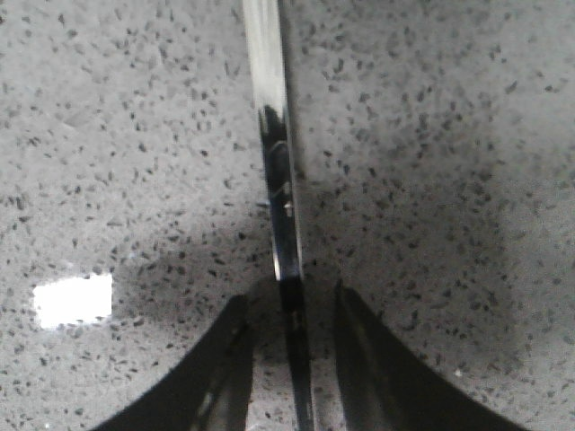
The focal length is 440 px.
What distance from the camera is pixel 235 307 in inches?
4.11

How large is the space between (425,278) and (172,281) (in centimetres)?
7.0

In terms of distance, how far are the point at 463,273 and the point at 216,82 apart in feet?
0.278

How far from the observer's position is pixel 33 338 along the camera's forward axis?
125 mm

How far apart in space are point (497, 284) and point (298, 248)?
5.6cm

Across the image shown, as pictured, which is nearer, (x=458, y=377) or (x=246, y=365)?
(x=246, y=365)

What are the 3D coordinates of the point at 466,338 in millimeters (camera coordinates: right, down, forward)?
(51, 38, 126)

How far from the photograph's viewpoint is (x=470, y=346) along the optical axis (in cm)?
12.6

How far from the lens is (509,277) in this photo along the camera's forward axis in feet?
0.405

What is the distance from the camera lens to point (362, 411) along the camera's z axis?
8.3cm

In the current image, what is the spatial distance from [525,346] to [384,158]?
67 millimetres

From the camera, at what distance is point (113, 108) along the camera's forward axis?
116mm

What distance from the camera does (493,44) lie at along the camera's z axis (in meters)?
0.115

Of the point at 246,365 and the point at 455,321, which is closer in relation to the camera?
the point at 246,365

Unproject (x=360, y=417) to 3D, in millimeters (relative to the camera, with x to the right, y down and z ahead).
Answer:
(15, 41, 85)

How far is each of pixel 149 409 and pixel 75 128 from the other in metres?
0.079

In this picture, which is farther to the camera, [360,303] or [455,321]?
[455,321]

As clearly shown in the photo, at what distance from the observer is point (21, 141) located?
0.117 meters

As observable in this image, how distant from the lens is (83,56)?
11.4 centimetres

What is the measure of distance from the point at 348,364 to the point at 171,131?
72 millimetres

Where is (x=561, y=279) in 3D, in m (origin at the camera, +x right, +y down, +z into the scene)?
(0.077, 0.021, 0.124)
